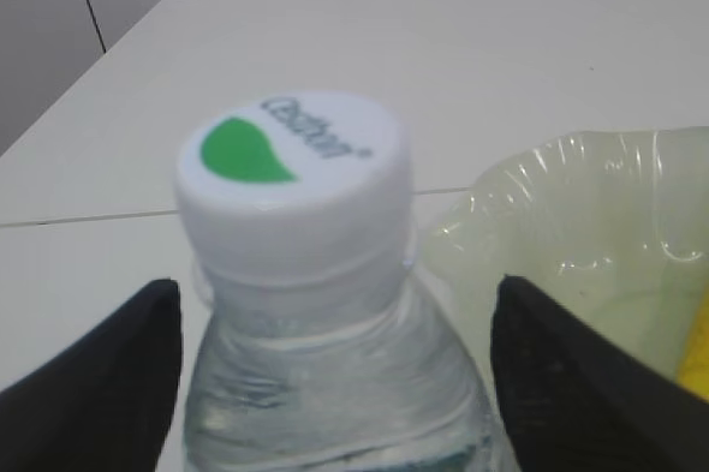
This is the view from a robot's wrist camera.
**Question:** In which direction and by how much should the end effector translate sideways to align with the bottle?
**Answer:** 0.1 cm to the left to line up with the bottle.

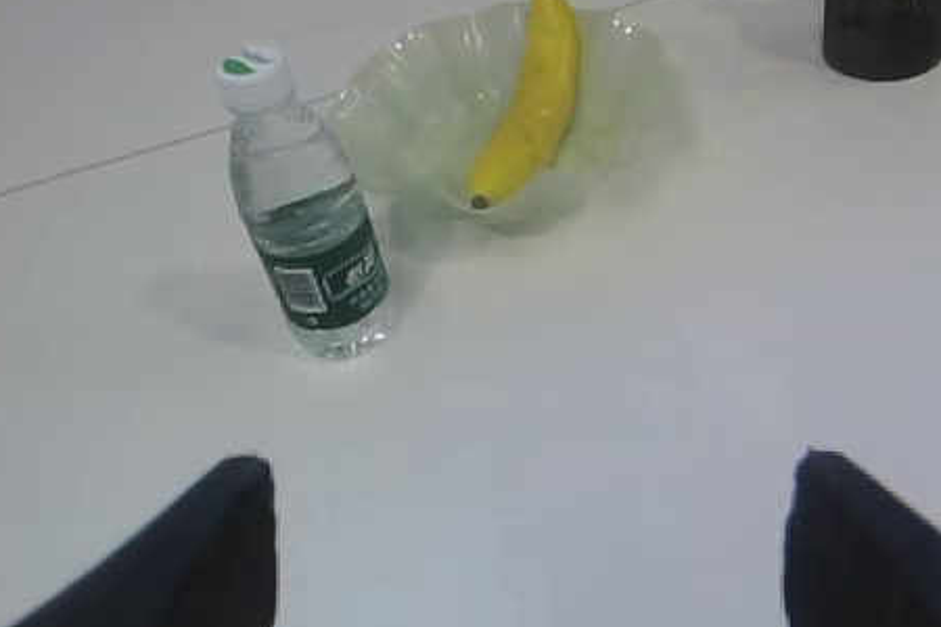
**Question:** In which direction and by how much should the end effector translate sideways to align with the white bottle cap?
**Answer:** 11.6 cm to the left to line up with the white bottle cap.

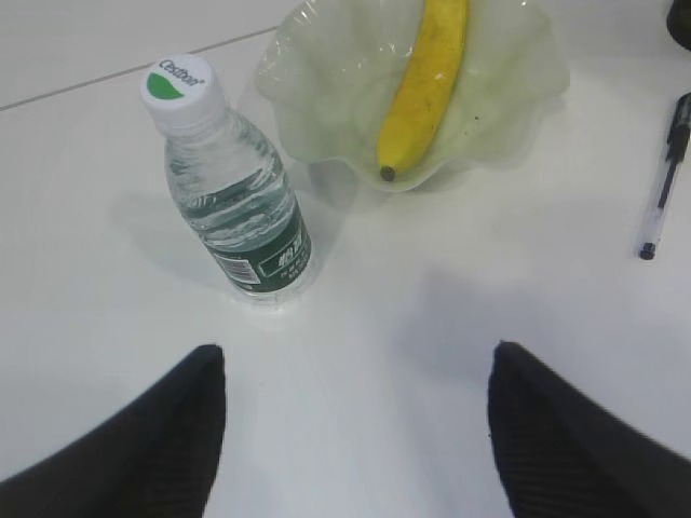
**Question:** In which direction and by how much should the end effector translate sideways to align with the pale green plate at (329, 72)?
**Answer:** 1.8 cm to the left to line up with the pale green plate.

